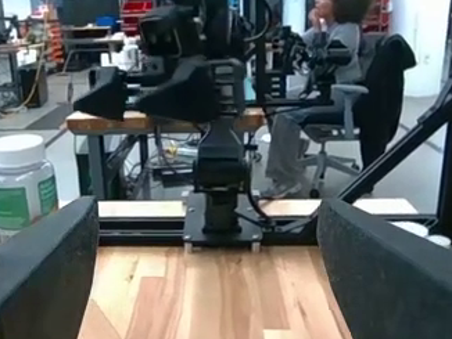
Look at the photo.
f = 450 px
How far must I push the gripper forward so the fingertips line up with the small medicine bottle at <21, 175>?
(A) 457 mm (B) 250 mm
B

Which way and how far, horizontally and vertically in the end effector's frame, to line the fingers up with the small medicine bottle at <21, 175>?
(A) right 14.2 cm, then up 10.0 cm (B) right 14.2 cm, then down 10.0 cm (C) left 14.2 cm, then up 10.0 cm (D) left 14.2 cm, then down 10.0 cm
D

